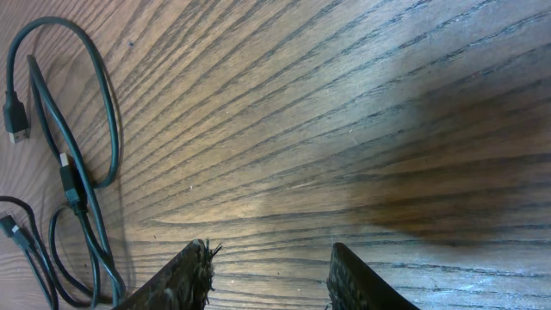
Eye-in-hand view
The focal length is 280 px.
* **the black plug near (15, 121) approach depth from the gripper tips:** 0.15 metres
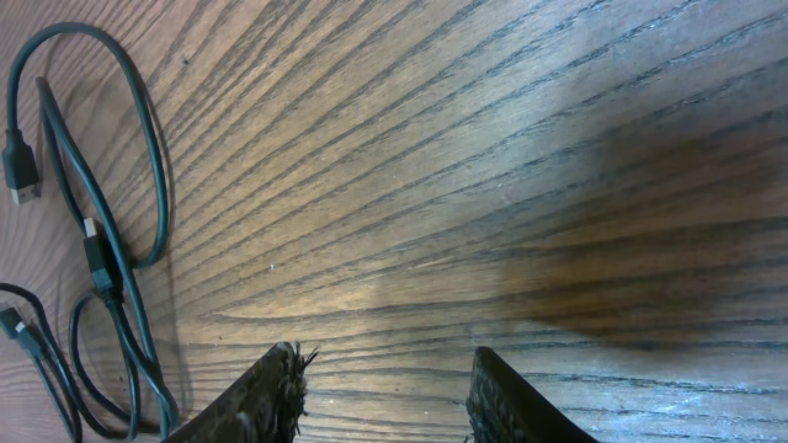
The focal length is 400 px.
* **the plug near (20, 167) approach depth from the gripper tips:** 0.15 metres
